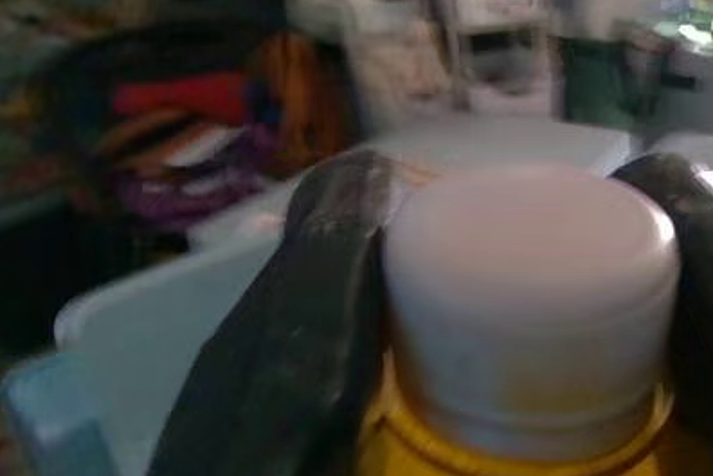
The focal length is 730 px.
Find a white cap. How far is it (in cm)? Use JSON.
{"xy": [533, 273], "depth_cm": 6.4}
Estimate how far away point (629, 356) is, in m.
0.065
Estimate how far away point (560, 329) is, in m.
0.062
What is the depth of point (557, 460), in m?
0.067
